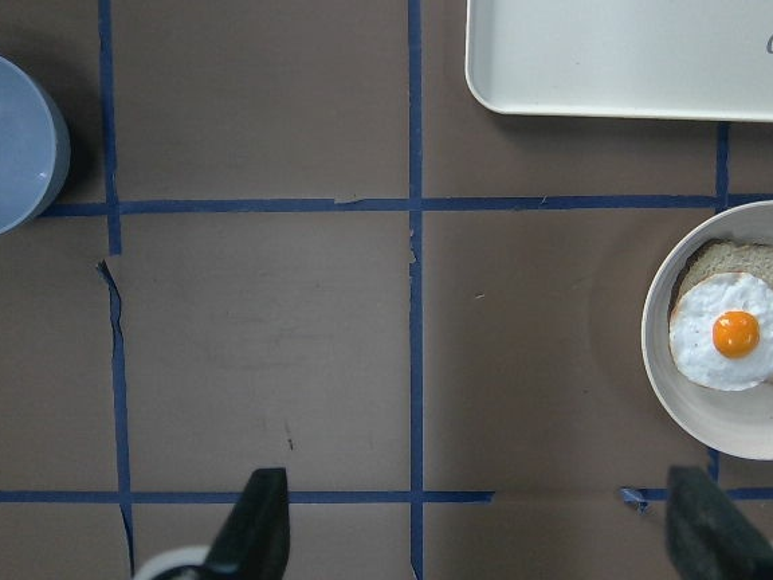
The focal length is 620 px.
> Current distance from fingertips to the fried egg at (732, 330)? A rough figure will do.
About 38 cm from the fried egg at (732, 330).
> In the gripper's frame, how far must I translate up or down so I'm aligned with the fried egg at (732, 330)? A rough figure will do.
It's 3 cm down in the gripper's frame.
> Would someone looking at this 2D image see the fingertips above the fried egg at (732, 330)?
No.
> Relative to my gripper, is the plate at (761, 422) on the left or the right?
For the plate at (761, 422), it's right.
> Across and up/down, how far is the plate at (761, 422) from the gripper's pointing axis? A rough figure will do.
It's 26 cm right and 11 cm down in the gripper's frame.
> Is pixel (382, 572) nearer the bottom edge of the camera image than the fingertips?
Yes.
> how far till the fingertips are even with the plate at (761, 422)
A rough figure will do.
That'd be 33 cm.
